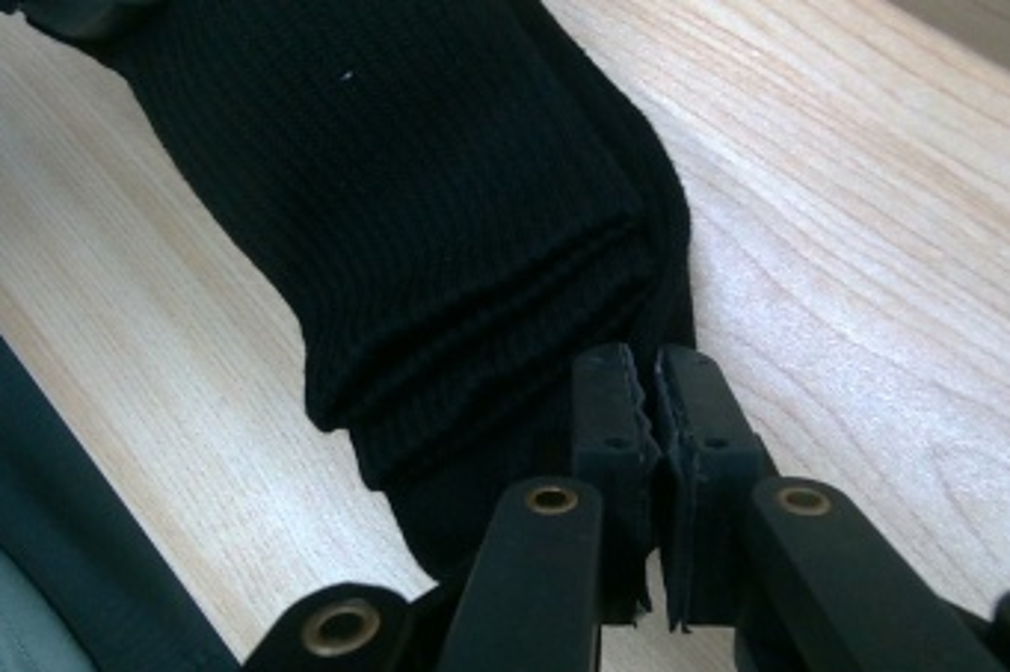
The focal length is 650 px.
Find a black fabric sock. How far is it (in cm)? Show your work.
Location: (419, 155)
Edge pixels: (289, 298), (623, 101)
Apparent span = sqrt((623 - 289)^2 + (298 - 101)^2) = 388 px
Physical span: about 7.6 cm
Depth = focal length * physical span / apparent span = 650 * 7.6 / 388 = 12.7 cm
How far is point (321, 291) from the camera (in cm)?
12.6
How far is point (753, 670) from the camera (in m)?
0.070
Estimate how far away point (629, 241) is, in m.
0.116
